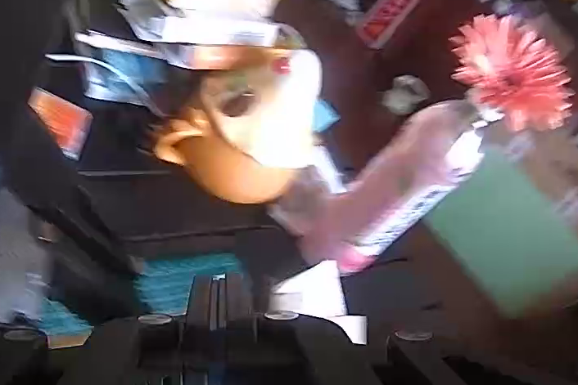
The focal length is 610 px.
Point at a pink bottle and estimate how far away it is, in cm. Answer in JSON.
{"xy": [433, 150], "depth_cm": 44.3}
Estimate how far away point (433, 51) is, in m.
2.130
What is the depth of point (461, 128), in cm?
43.3
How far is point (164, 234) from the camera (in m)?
0.463
